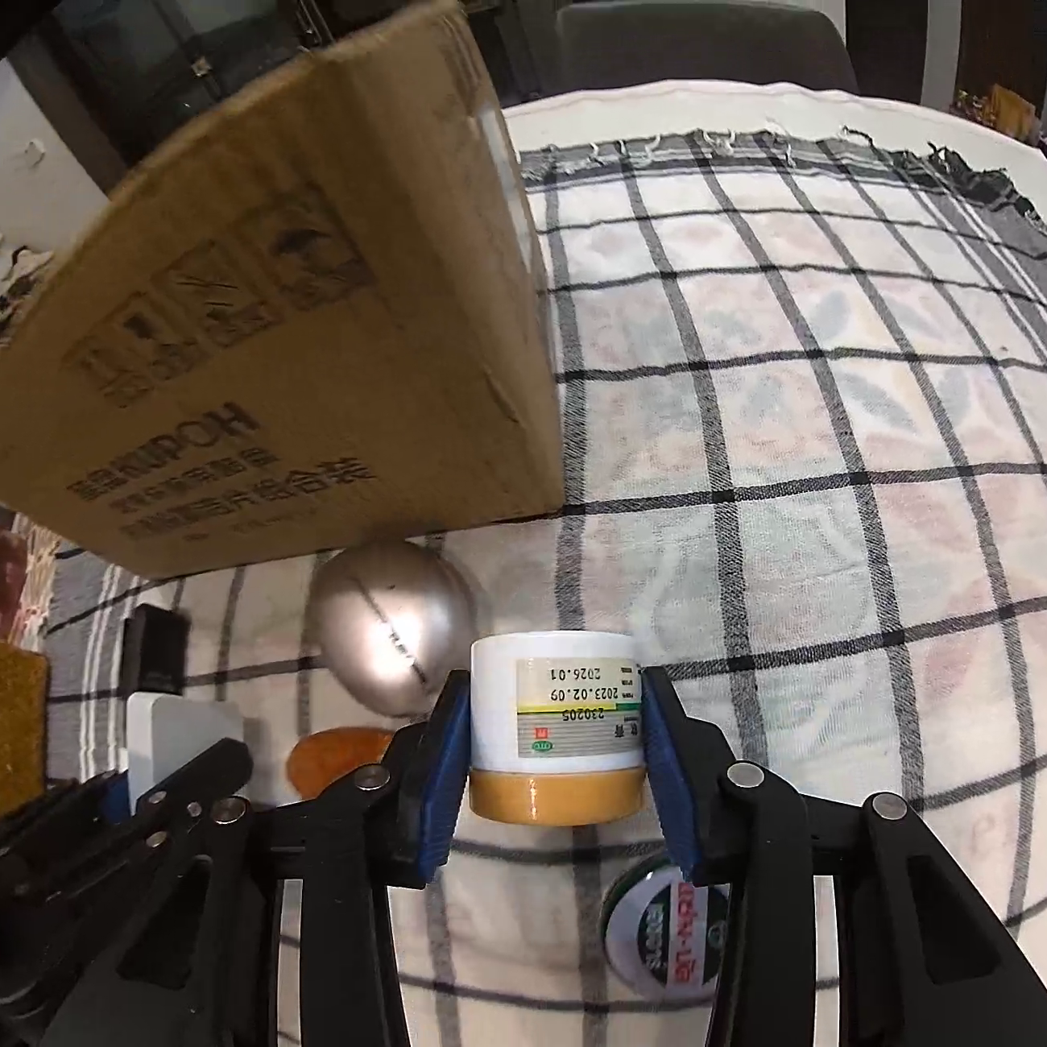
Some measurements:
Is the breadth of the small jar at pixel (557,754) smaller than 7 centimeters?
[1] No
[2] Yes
[2] Yes
